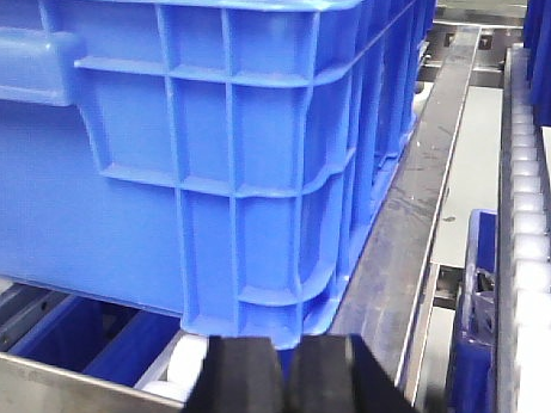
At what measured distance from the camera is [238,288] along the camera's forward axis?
0.923ft

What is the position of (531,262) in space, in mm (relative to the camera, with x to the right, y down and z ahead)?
(170, 37, 394)

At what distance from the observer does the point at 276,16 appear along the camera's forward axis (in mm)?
215

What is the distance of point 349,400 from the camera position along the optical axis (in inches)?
3.59

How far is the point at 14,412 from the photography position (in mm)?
279

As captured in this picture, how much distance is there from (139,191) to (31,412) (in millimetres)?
113

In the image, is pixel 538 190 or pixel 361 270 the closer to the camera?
pixel 361 270

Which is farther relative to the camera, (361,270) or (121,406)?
(361,270)

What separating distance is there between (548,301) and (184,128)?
0.799ft

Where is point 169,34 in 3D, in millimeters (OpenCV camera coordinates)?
(-41, -66, 230)

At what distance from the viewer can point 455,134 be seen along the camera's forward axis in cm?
54.5

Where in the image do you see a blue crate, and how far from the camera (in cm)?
[142, 130], 26.0 cm

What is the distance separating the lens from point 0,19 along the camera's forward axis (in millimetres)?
253

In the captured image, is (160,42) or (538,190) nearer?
(160,42)

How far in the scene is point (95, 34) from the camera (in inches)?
9.52

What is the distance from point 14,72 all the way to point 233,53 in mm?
92

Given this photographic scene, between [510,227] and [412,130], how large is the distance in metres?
0.139

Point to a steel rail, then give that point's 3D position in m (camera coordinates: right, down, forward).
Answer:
[8, 411], at (-0.125, 0.096, 0.281)

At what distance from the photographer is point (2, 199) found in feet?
1.038
